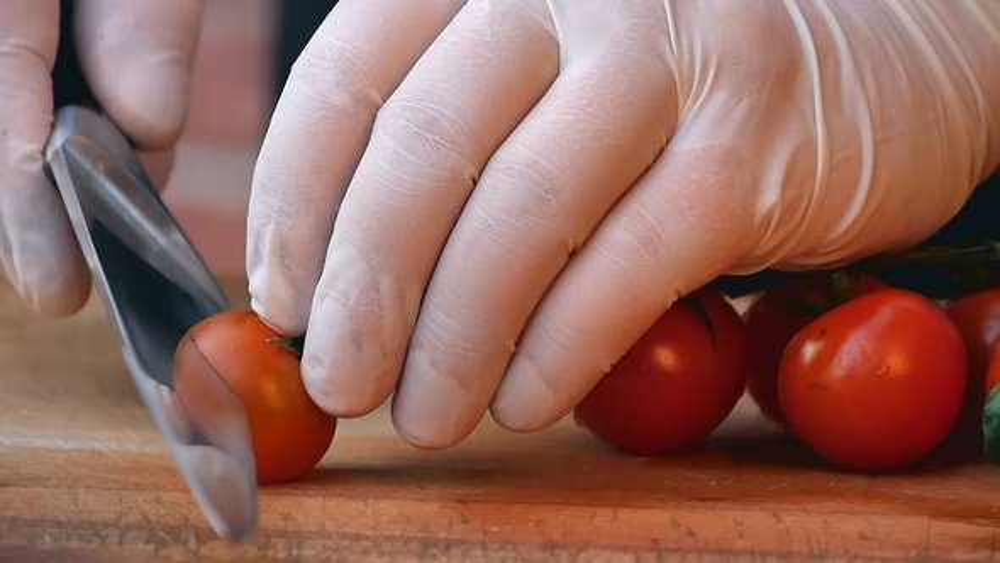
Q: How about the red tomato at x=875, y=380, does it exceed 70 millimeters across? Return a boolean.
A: False
